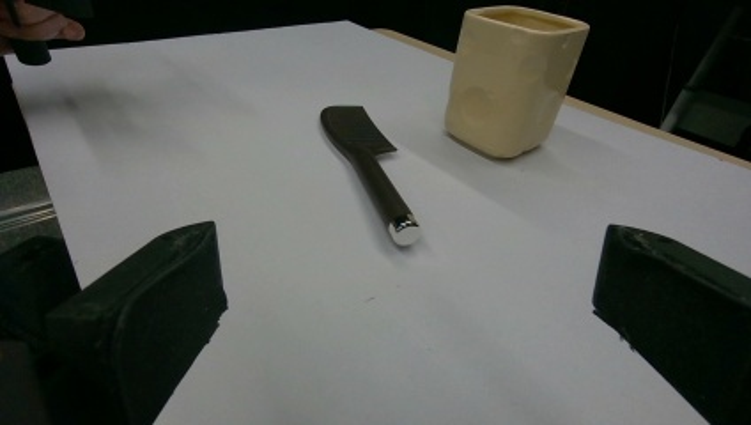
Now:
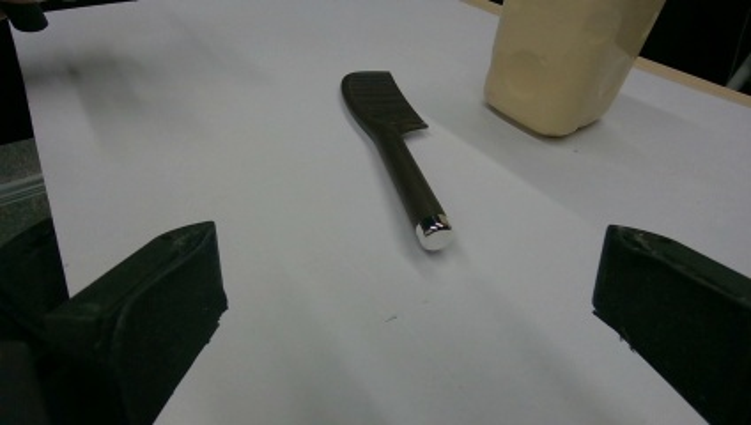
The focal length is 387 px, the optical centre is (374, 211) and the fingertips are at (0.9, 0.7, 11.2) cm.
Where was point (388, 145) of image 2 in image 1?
[363, 163]
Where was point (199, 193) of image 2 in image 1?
[194, 204]
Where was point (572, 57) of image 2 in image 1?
[513, 92]
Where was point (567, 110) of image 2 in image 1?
[512, 136]
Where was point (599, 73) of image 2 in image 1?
[535, 105]
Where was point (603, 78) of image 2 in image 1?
[538, 109]
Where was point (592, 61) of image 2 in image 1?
[528, 95]
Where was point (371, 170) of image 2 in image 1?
[348, 185]
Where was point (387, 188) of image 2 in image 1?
[362, 198]
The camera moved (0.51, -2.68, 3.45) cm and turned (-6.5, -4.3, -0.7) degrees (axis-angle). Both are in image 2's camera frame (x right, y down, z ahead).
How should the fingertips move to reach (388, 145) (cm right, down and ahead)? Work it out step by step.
Same point in image 1: (363, 163)
Lens distortion: small
With the camera's turn undone = (363, 163) rotated by (6.5, 4.3, 0.7) degrees = (393, 118)
Shift in y = 118 - 145 = -27 px
Pixels from centre = 118 - 211 = -93 px
Depth = (focal length * move down - pixels from centre * move ahead) / shift = (387 * (-2.68) - (-93) * 3.45) / (-27) = (-1037.16 - (-320.85)) / (-27) = -716.31 / (-27) = 26.5 cm
Right of the camera = (x - centre x) * depth / focal length = (388 - 374) * 26.5 / 387 = 1.0 cm
Down from the camera = (y - centre y) * depth / focal length = (145 - 211) * 26.5 / 387 = -4.5 cm
Offset = (right, down, depth) - fingertips = (1.0, -4.5, 26.5) - (0.9, 0.7, 11.2) = (0.1, -5.2, 15.3) cm
Between the fingers? no
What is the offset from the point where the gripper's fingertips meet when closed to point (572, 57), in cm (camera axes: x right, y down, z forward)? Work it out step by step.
Same point in image 1: (513, 92)
Lens distortion: small
With the camera's turn undone = (513, 92) rotated by (6.5, 4.3, 0.7) degrees = (556, 39)
Shift in y = 39 - 57 = -18 px
Pixels from centre = 39 - 211 = -172 px
Depth = (focal length * move down - pixels from centre * move ahead) / shift = (387 * (-2.68) - (-172) * 3.45) / (-18) = (-1037.16 - (-593.4)) / (-18) = -443.76 / (-18) = 24.7 cm
Right of the camera ≈ 12.7 cm
Down from the camera ≈ -10.0 cm
Offset = (right, down, depth) - fingertips = (12.7, -10.0, 24.7) - (0.9, 0.7, 11.2) = (11.8, -10.7, 13.5) cm
Between the fingers? no
